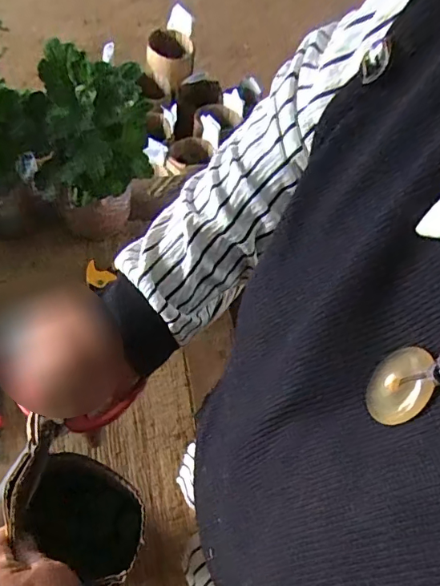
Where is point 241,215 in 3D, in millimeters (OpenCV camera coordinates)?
(13, -53, 389)

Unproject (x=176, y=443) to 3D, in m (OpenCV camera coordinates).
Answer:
(-0.066, 0.229, 0.668)

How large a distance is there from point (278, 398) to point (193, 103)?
1.173m

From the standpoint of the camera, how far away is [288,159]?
14.91 inches

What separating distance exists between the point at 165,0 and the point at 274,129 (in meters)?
2.182

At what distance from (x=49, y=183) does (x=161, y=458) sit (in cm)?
41.1

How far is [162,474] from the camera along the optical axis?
2.095 feet

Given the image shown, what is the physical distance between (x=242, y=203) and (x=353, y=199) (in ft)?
0.540

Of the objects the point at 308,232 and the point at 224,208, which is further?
the point at 224,208

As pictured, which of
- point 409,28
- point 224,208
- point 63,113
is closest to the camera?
point 409,28

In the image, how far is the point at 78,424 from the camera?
14.82 inches

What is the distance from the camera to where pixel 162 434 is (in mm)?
672

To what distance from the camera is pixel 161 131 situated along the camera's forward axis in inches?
49.60

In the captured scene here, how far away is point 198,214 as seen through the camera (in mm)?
392

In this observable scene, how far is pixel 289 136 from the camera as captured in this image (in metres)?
0.375

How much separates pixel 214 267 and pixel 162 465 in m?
0.378

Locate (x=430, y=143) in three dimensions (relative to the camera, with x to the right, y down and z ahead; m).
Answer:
(0.076, -0.051, 0.205)

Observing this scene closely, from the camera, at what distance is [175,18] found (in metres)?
1.382

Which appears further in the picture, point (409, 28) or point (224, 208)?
point (224, 208)

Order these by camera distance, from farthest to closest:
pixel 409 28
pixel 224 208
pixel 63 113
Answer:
pixel 63 113, pixel 224 208, pixel 409 28

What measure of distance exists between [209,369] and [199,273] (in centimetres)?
37.0

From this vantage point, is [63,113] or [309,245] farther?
[63,113]

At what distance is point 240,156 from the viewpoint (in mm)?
395
